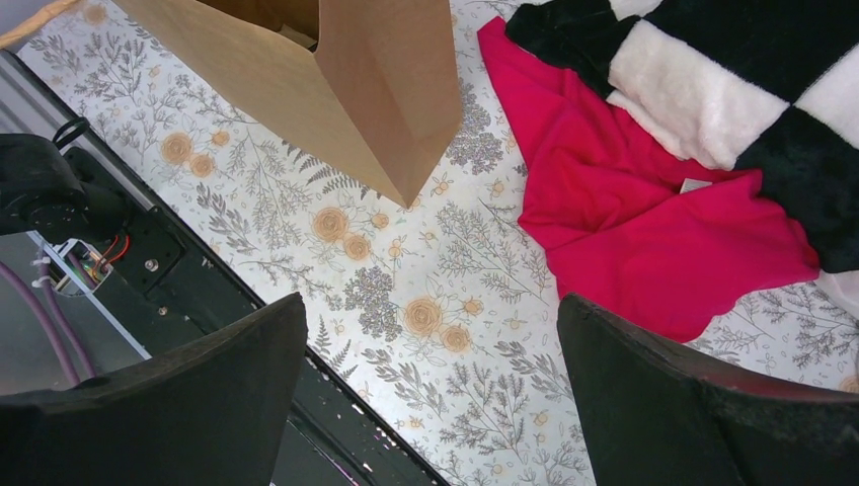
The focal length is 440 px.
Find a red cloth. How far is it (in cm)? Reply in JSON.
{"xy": [664, 252], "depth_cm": 42.8}
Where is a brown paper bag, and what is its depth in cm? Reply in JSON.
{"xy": [356, 98], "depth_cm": 24.6}
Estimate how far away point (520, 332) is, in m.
0.464
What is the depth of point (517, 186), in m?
0.485
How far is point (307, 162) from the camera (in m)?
0.508
